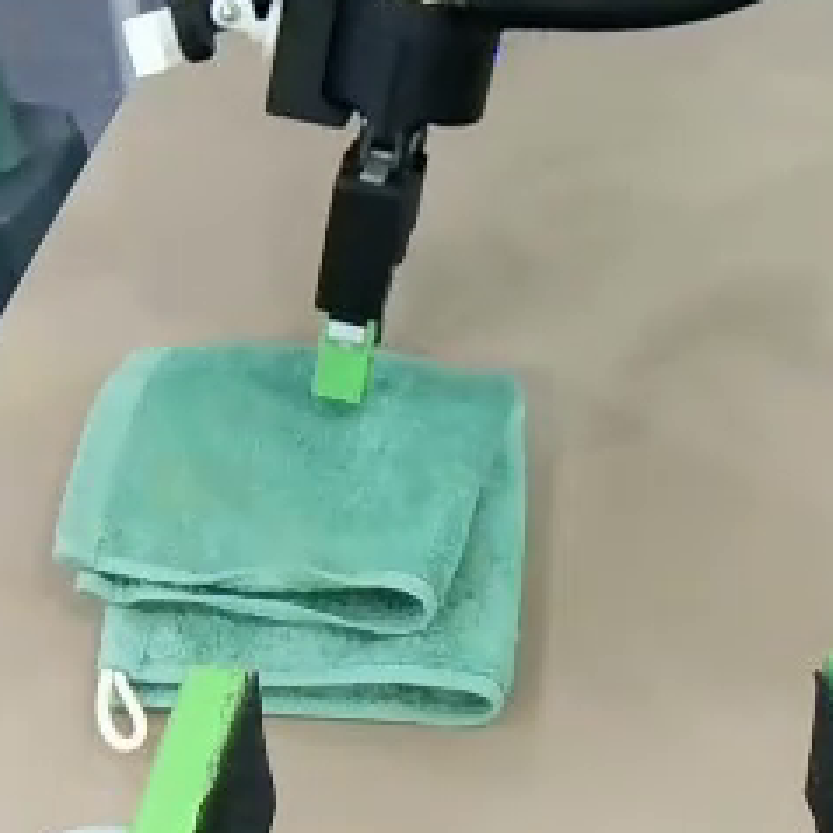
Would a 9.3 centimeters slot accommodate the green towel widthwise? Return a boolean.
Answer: False
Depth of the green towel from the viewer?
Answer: It's 50.9 centimeters away.
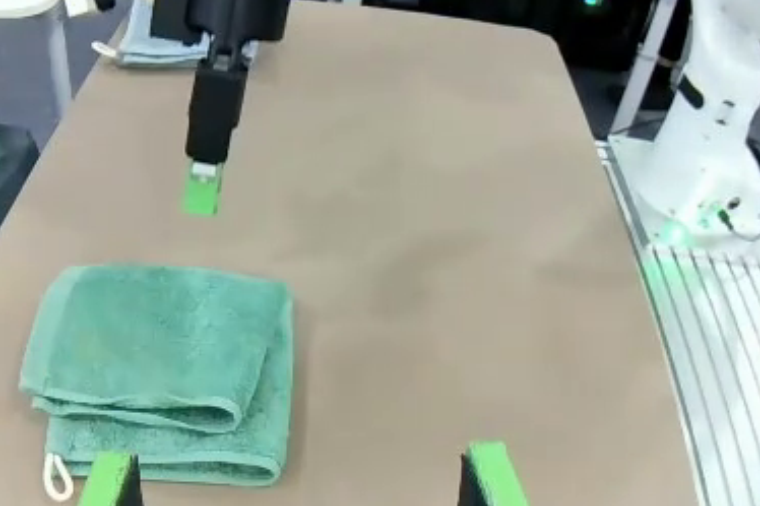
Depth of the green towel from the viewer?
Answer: It's 49.8 centimeters away.
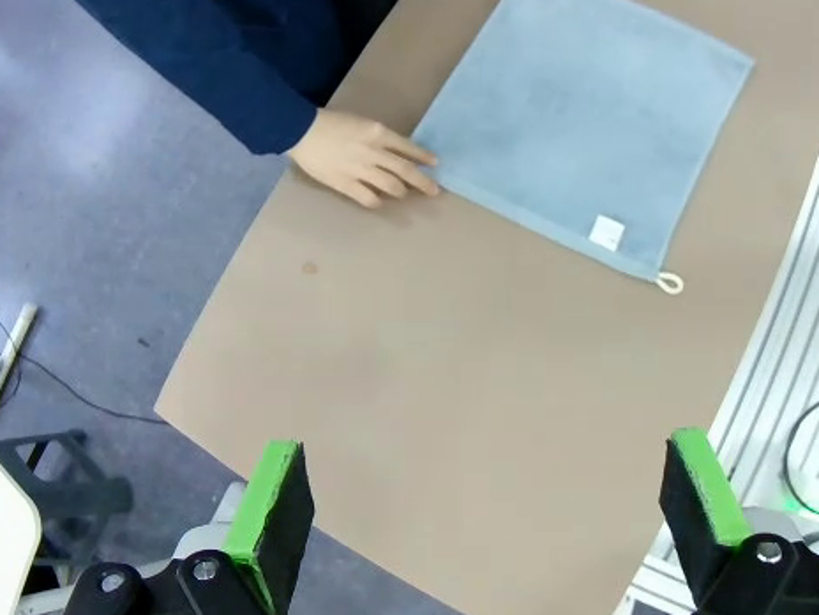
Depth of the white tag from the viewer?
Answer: It's 72.5 centimeters away.
